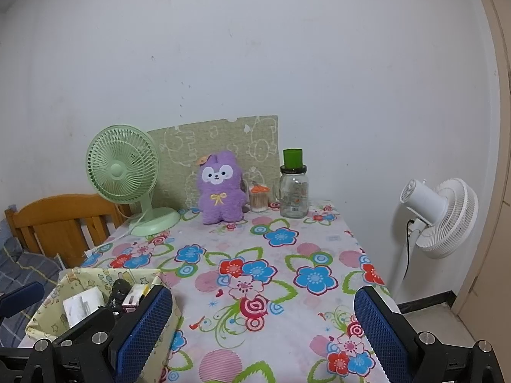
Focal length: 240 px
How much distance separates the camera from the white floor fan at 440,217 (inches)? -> Somewhere near 23.4 inches.
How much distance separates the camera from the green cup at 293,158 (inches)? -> Somewhere near 23.5 inches.
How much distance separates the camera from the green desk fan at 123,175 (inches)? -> Somewhere near 20.0 inches.
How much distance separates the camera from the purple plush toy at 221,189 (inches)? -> Somewhere near 25.4 inches.
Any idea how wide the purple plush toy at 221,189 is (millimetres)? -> Close to 125 millimetres.
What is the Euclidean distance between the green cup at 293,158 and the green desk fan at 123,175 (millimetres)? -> Looks like 440 millimetres.
